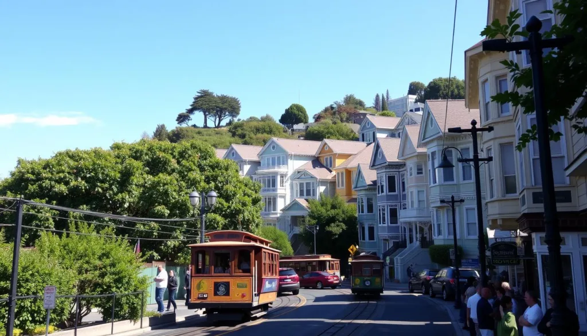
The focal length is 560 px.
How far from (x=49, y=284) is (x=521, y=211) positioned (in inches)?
564

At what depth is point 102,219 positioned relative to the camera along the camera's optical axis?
31.9 meters

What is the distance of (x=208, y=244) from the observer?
66.9 ft

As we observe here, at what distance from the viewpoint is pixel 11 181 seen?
3328 cm

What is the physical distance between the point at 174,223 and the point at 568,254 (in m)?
22.4

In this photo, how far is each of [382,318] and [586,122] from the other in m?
11.5

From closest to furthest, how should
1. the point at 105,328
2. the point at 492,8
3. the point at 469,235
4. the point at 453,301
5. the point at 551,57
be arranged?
the point at 551,57
the point at 105,328
the point at 492,8
the point at 453,301
the point at 469,235

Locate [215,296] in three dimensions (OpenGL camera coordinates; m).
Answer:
(-2.74, -4.53, -19.86)

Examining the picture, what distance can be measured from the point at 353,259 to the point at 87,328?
64.7ft

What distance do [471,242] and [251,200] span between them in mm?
16647

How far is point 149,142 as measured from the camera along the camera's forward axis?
123ft

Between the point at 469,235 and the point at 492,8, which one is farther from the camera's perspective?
the point at 469,235

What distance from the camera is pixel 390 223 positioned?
179 ft

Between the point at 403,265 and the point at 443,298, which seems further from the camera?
the point at 403,265

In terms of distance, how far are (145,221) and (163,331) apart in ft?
50.8

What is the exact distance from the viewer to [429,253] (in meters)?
46.3

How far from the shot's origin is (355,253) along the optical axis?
5872 cm

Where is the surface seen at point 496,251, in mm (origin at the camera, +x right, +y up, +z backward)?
(6587, -2721, -18312)

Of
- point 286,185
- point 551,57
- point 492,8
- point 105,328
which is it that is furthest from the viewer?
point 286,185

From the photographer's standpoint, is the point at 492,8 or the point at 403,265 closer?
the point at 492,8

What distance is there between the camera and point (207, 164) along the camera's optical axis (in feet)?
125

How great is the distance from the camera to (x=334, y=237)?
6022 cm

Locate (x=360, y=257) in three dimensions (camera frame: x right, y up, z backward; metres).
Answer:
(3.95, -5.26, -33.34)
